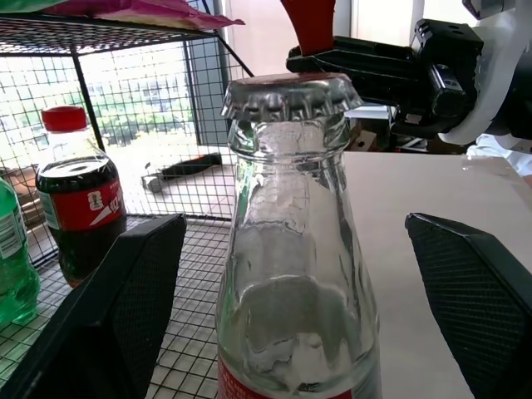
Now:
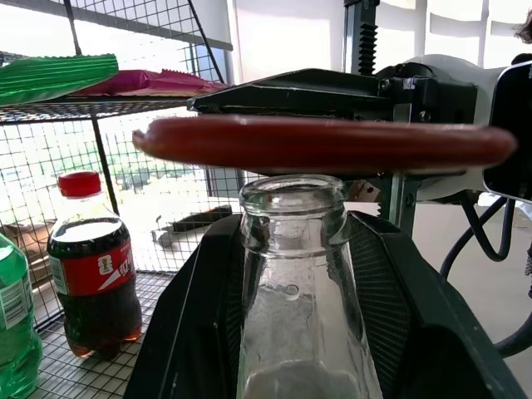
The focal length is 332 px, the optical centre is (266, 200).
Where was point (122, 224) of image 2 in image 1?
[110, 162]
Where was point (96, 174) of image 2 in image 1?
[81, 108]
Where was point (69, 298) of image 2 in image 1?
[61, 234]
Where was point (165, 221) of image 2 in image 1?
[154, 168]
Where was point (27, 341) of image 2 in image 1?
[23, 272]
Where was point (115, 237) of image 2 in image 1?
[104, 174]
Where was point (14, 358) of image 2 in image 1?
[13, 287]
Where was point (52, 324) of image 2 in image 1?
[47, 262]
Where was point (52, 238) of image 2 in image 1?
[40, 174]
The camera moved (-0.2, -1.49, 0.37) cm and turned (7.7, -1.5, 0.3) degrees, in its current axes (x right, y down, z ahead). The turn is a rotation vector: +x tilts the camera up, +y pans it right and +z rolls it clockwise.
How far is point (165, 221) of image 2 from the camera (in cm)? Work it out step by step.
In image 1: (154, 168)
Lens distortion: small
With the camera's turn undone = (154, 168) rotated by (-7.7, 1.5, -0.3) degrees = (164, 213)
Shift in y = 213 − 221 = -8 px, too small to triangulate
Depth ≈ 56.4 cm
